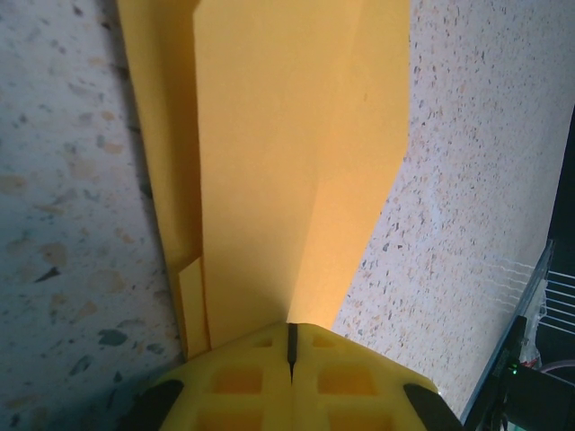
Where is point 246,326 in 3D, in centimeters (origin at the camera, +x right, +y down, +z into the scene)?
(-0.9, 2.6, 8.1)

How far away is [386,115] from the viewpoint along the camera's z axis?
11.2cm

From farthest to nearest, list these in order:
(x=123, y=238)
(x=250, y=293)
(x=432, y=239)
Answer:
(x=432, y=239) → (x=250, y=293) → (x=123, y=238)

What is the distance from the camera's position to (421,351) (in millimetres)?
188

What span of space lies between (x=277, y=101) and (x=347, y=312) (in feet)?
0.250

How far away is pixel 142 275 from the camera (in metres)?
0.062

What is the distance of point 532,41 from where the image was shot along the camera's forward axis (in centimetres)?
22.9

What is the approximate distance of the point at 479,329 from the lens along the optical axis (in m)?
0.288

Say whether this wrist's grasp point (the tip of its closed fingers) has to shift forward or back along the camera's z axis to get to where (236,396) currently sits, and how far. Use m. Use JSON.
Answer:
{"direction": "back", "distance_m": 0.034}

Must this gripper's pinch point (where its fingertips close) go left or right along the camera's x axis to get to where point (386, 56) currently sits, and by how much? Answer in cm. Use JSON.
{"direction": "right", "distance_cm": 2.9}

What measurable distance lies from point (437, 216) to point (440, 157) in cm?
2.9

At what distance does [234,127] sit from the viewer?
67mm

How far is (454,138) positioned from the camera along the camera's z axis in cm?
16.0

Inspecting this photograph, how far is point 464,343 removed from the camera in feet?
0.851

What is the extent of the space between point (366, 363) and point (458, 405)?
0.285 m

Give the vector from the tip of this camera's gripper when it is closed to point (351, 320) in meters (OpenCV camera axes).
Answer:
(0.021, 0.003, 0.030)

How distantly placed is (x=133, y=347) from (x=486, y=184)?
22.0 centimetres

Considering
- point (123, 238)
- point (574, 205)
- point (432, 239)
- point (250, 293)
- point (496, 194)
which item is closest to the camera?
point (123, 238)

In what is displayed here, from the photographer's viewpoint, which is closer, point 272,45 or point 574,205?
point 272,45

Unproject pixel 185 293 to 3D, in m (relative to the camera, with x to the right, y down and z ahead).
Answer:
(-0.020, 0.015, 0.067)

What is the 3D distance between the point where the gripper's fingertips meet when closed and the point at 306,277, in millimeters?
18

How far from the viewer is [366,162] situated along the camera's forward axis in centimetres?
10.9

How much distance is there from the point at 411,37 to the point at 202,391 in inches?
4.66

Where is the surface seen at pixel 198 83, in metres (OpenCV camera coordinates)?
(-0.015, -0.023, 0.060)

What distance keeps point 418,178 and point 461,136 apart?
4.7cm

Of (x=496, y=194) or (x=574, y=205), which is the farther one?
(x=574, y=205)

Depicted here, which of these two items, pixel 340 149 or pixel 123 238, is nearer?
pixel 123 238
